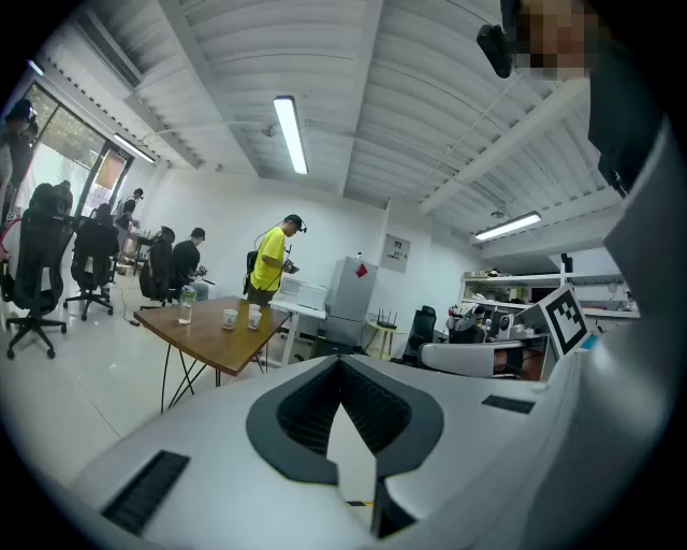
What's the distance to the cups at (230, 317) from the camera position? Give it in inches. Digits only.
29.7

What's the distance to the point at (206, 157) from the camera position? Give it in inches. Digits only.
99.6

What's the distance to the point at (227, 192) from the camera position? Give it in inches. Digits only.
109.8

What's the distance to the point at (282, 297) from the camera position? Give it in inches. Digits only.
80.8

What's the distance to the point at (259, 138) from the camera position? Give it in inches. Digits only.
78.0

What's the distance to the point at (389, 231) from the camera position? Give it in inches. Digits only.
112.0

